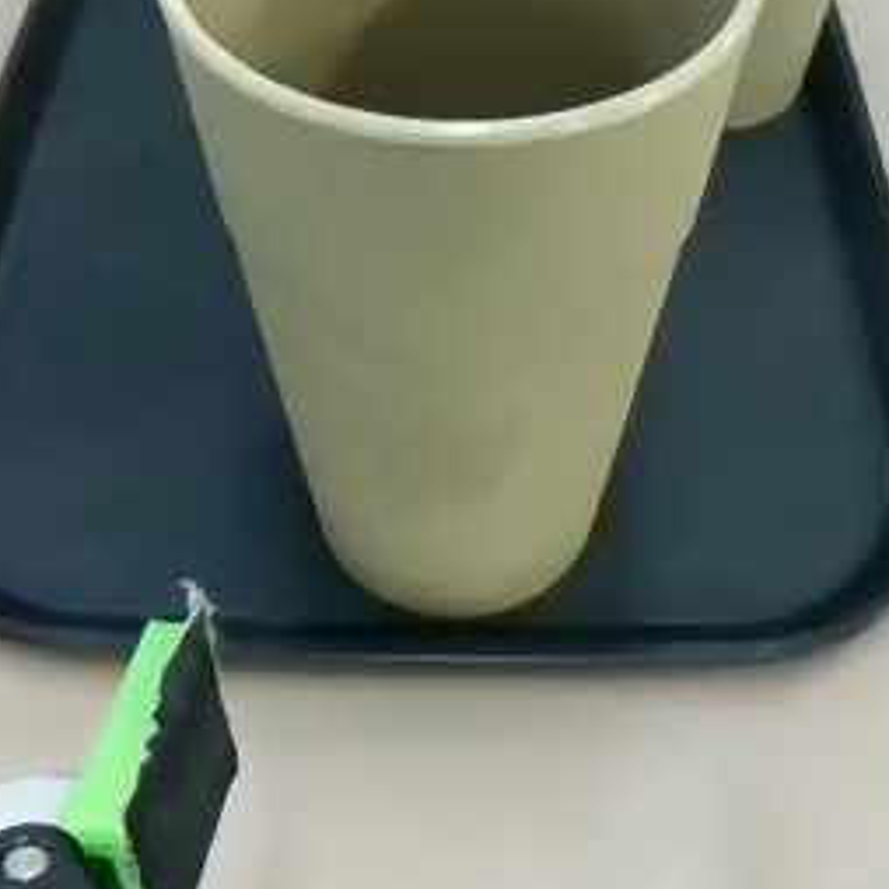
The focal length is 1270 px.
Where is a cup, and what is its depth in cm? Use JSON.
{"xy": [456, 8], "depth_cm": 23.0}
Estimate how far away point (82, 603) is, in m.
0.271
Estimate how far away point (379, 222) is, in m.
0.160
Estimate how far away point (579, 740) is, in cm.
26.2
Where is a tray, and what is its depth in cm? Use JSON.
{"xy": [85, 442], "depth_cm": 29.8}
